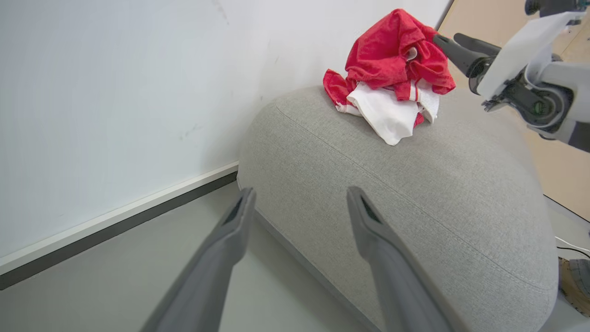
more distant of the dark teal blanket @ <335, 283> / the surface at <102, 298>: not visible
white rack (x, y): no white rack in view
seat pixel: <415, 193>
